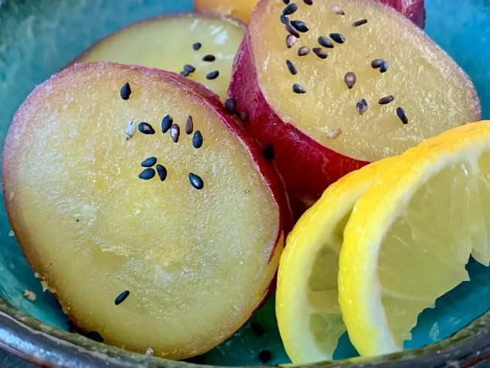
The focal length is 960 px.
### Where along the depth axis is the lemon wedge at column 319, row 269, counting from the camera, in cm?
I'd say 15.4 cm.

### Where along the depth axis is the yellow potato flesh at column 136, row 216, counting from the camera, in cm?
I'd say 15.9 cm.

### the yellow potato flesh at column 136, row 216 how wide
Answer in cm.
I'd put it at 5.1 cm.

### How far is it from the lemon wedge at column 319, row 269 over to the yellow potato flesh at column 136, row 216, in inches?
Close to 1.2 in.

